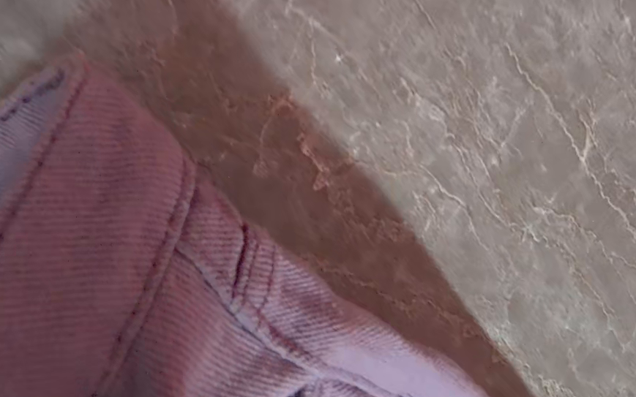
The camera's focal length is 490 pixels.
less depth (the spot at pixel (230,126) vs the spot at pixel (463,305)) = spot at pixel (230,126)
extra camera distance the spot at pixel (267,205) compared to the spot at pixel (137,23) (cm) = 3.8
the spot at pixel (173,28) camera depth (cm) = 14.6
